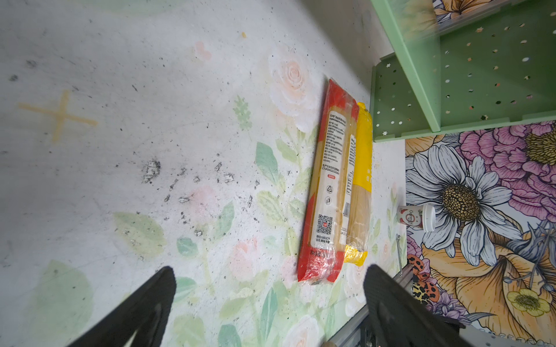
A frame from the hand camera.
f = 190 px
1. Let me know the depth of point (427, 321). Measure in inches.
It's about 2.5 in away.
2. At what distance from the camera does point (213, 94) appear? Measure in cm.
Roughly 19.4 cm.
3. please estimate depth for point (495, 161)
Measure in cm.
Around 55.1 cm.
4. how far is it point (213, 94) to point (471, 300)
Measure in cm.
It comes to 86.5 cm.
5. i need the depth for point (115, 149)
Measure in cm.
Approximately 14.1 cm.
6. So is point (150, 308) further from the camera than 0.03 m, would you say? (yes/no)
yes
